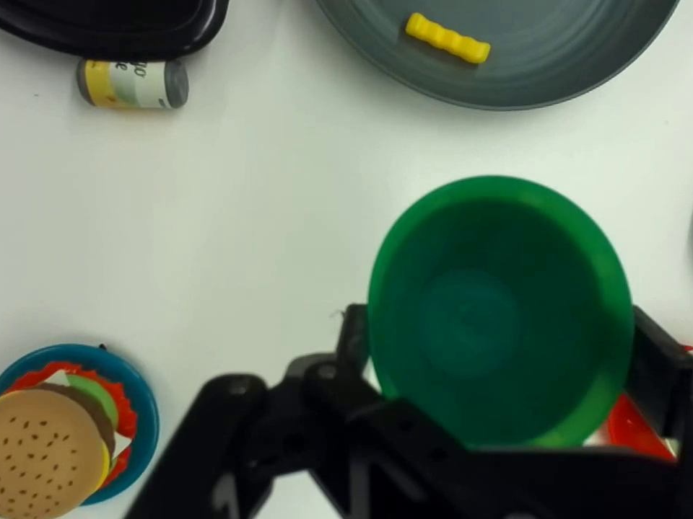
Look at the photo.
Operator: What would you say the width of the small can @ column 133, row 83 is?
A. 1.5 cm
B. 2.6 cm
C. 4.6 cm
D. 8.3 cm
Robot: B
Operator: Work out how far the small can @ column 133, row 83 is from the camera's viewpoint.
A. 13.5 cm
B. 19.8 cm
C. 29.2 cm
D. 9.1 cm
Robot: C
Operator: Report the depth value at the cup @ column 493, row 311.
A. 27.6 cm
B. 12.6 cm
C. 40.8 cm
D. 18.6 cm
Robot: D
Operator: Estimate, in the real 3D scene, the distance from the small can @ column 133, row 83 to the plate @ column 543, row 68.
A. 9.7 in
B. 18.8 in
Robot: A
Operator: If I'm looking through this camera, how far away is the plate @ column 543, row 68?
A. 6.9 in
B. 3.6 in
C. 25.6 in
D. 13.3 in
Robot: D
